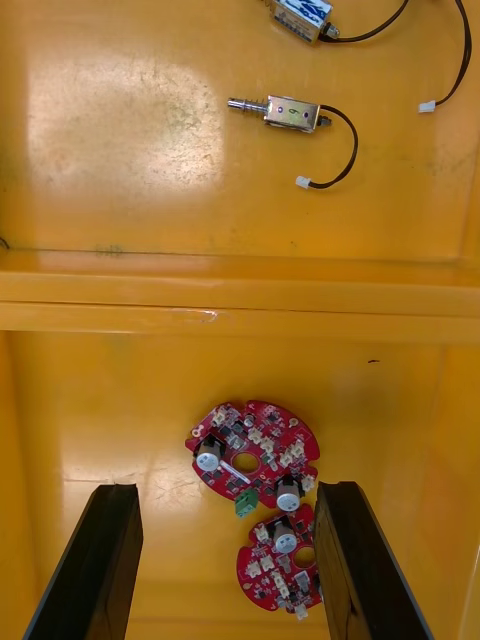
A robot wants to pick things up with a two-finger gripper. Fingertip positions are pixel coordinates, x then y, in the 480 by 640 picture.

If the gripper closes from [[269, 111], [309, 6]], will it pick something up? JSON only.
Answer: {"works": false, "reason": "finger_hits_object"}

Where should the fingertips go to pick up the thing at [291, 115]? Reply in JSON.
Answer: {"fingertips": [[264, 145], [279, 79]]}

